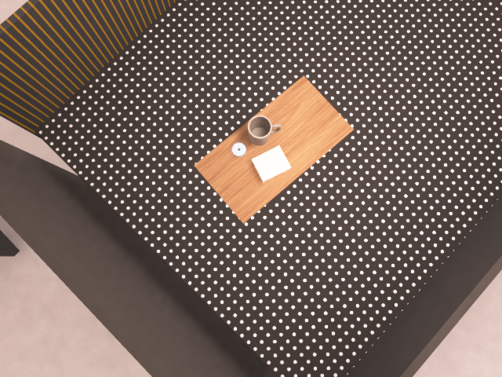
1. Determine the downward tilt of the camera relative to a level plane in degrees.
80 degrees
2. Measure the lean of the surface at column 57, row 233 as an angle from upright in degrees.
0 degrees
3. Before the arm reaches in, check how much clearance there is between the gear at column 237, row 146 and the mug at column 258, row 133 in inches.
0.9 inches
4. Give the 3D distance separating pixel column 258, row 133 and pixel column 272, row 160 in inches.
4.0 inches
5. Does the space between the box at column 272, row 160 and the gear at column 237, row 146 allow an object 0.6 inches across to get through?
yes
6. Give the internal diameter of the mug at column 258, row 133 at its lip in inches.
2.4 inches
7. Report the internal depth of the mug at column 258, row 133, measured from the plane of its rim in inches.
3.4 inches
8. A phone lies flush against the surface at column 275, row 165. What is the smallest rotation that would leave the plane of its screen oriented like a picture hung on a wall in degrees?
90 degrees
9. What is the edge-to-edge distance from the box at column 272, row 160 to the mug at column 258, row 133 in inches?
1.0 inches
